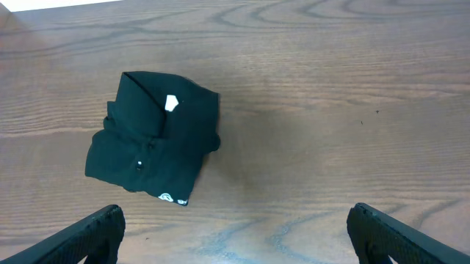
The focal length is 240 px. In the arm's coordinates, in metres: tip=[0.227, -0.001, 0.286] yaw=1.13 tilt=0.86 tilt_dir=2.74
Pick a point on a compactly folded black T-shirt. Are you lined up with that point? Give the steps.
Compactly folded black T-shirt: pixel (153, 143)
Where the gripper would land, going straight down: (244, 230)
Error right in the picture ≈ -0.139 m
Error up in the picture ≈ 0.122 m
Picture right, in the arm's axes = (cos(yaw), sin(yaw)) = (cos(1.13), sin(1.13)) = (0.427, 0.904)
Picture up, in the arm's axes = (-sin(yaw), cos(yaw)) = (-0.904, 0.427)
Move = error right × picture right + error up × picture up = -0.139 × (0.427, 0.904) + 0.122 × (-0.904, 0.427) = (-0.170, -0.074) m
Goal = tip + move = (0.227, -0.001) + (-0.170, -0.074) = (0.057, -0.075) m
Length of the move = √((-0.170)² + (-0.074)²) = 0.185 m
Lined up (within 0.02 m)? 0.185 ≥ 0.02, so no
